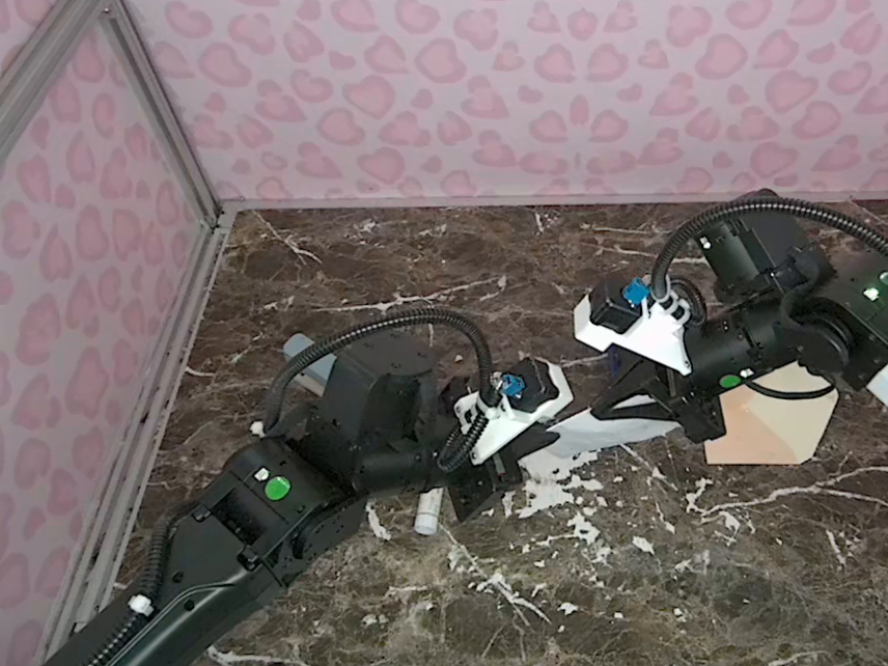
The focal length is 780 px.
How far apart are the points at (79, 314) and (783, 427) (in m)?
0.882
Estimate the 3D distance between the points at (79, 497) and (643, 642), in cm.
70.5
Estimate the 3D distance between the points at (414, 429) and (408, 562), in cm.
36.7
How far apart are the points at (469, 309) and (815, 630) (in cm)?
57.8
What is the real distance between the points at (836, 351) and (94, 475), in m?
0.924
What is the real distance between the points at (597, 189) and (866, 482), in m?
0.589
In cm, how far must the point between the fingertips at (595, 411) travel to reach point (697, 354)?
11.7
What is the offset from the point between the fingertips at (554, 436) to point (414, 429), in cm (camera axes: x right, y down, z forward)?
-10.7, -2.7, -10.3
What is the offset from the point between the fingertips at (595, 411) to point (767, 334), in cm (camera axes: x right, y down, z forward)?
11.7, -7.4, -9.8
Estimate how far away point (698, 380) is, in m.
0.589
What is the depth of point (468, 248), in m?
1.179
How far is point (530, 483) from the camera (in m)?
0.933
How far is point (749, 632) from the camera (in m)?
0.826
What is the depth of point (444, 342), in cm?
106.6
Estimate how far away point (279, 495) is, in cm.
49.0
